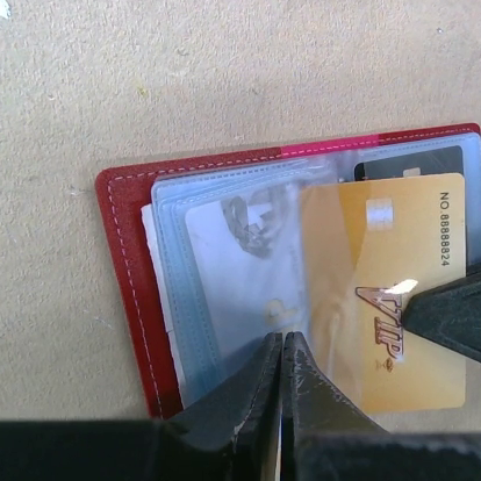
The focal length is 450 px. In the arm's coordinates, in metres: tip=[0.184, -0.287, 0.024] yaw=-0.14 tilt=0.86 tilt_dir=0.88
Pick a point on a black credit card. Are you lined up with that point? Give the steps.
Black credit card: pixel (443, 160)
Going straight down, the gripper lands at: (263, 332)
Gap right in the picture: about 0.069 m
Gap up in the picture: about 0.061 m
Picture right, in the arm's axes = (cos(yaw), sin(yaw)) = (cos(-0.14), sin(-0.14)) = (0.990, -0.140)
Picture up, in the arm's axes = (-sin(yaw), cos(yaw)) = (0.140, 0.990)
Move = gap right * picture right + gap up * picture up = 0.069 * (0.990, -0.140) + 0.061 * (0.140, 0.990) = (0.077, 0.051) m
Target = tip + move = (0.184, -0.287) + (0.077, 0.051) = (0.261, -0.236) m
Length of the move = sqrt(0.077^2 + 0.051^2) = 0.092 m
Lined up (within 0.02 m)? 0.092 >= 0.02, so no
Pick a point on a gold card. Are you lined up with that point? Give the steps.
Gold card: pixel (383, 239)
Going straight down, the gripper lands at: (263, 332)
Gap right in the picture: about 0.034 m
Gap up in the picture: about 0.033 m
Picture right, in the arm's axes = (cos(yaw), sin(yaw)) = (cos(-0.14), sin(-0.14)) = (0.990, -0.140)
Picture up, in the arm's axes = (-sin(yaw), cos(yaw)) = (0.140, 0.990)
Move = gap right * picture right + gap up * picture up = 0.034 * (0.990, -0.140) + 0.033 * (0.140, 0.990) = (0.038, 0.028) m
Target = tip + move = (0.184, -0.287) + (0.038, 0.028) = (0.222, -0.259) m
Length of the move = sqrt(0.038^2 + 0.028^2) = 0.047 m
Lined up (within 0.02 m)? 0.047 >= 0.02, so no
